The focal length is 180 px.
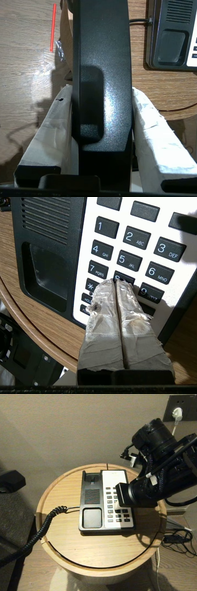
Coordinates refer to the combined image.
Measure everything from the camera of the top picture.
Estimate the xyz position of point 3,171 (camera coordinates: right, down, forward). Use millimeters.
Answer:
(-467, 357, 824)

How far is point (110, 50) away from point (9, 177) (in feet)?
3.13

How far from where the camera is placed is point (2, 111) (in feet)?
2.61

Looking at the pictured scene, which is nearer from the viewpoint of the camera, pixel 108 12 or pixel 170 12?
pixel 108 12

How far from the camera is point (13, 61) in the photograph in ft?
2.60

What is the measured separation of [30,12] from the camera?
791 mm

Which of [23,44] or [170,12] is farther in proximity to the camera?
[23,44]

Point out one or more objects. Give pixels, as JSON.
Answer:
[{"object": "phone handset", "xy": [102, 68]}]

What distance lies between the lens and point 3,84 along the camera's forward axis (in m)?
0.79

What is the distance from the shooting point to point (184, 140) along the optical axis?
1.06 meters

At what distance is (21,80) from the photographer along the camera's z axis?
0.82 meters

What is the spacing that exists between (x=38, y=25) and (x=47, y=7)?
0.09 m

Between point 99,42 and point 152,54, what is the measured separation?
0.800ft

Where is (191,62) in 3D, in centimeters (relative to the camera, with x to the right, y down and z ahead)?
(16.6, -6.5, 32.8)

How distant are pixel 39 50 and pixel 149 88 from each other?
2.090 ft

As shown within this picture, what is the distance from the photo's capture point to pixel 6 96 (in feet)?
2.62

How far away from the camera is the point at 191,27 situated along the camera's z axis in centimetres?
31.0
